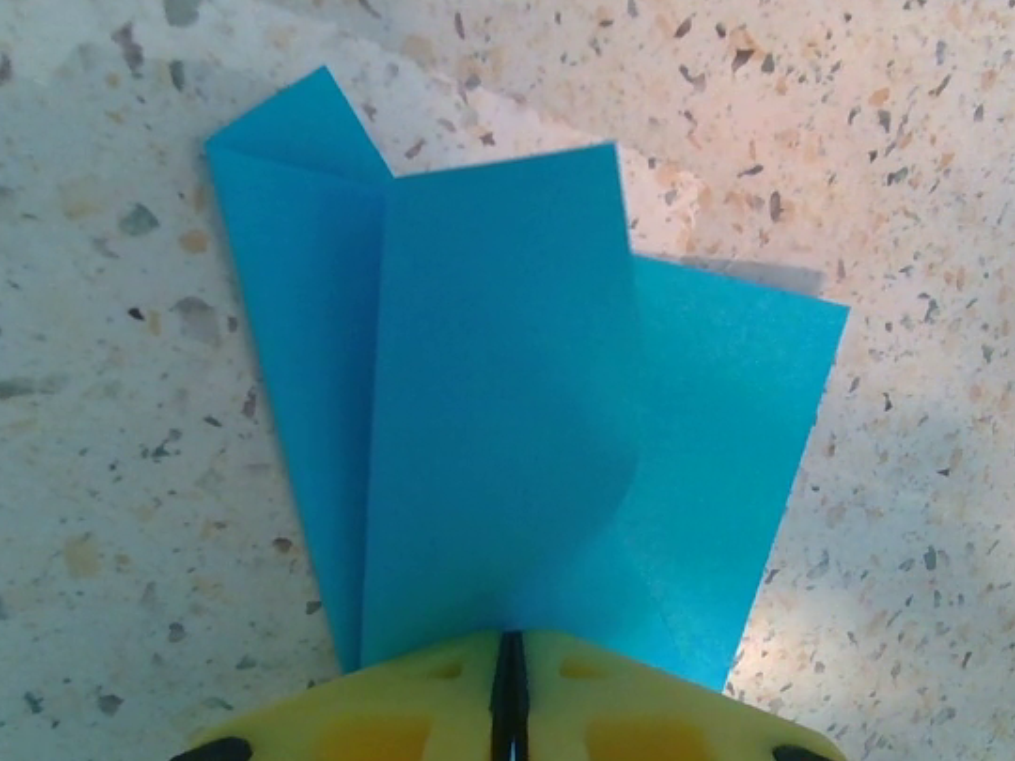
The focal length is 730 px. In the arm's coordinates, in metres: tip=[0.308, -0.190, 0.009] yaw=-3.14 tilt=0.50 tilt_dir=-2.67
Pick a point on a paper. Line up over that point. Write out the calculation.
Paper: at (500, 397)
Spot straight below the gripper: (505, 658)
Offset right in the picture ≈ -0.003 m
Offset up in the picture ≈ 0.036 m
Picture right, in the arm's axes = (cos(yaw), sin(yaw)) = (cos(-3.14), sin(-3.14)) = (-1.000, -0.002)
Picture up, in the arm's axes = (-sin(yaw), cos(yaw)) = (0.002, -1.000)
Move = offset right × picture right + offset up × picture up = -0.003 × (-1.000, -0.002) + 0.036 × (0.002, -1.000) = (0.003, -0.036) m
Goal = tip + move = (0.308, -0.190) + (0.003, -0.036) = (0.311, -0.226) m
Distance to move = √(0.003² + (-0.036)²) = 0.036 m
Already lined up (within 0.02 m)? 0.036 ≥ 0.02, so no
